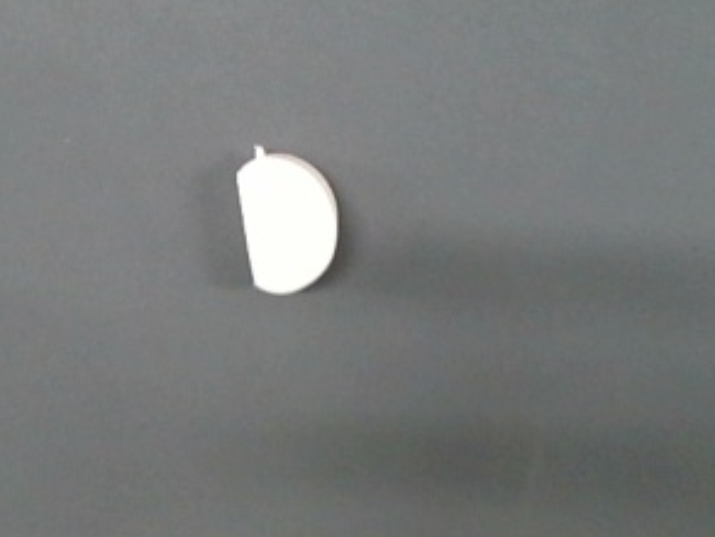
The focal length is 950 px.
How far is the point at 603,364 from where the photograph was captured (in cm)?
49.1

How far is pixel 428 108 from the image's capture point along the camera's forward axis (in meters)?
0.458

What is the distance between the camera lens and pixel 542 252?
47.6 centimetres

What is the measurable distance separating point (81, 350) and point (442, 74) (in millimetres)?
226

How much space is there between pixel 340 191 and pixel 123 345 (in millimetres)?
138

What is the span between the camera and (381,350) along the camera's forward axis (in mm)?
488

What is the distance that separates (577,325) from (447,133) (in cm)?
11.8

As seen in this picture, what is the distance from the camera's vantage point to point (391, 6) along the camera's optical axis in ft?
1.464

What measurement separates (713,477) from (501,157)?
0.209m

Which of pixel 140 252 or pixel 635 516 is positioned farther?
pixel 635 516

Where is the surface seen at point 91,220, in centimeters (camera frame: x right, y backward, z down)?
(-13.2, -46.9, -2.3)

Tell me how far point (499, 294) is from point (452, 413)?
0.068 metres

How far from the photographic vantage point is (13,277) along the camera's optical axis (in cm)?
47.4

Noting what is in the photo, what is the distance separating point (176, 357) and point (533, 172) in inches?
7.88

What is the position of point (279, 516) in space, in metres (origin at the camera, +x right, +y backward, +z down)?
(-0.043, -0.511, 0.137)

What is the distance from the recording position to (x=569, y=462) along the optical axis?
19.89 inches

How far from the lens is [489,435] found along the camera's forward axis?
0.500 metres

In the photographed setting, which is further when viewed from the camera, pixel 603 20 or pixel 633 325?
pixel 633 325

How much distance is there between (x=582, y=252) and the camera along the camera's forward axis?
18.77 inches

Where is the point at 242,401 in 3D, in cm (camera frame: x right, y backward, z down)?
(-6.1, -49.4, 7.1)

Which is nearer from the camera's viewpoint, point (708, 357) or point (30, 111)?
point (30, 111)
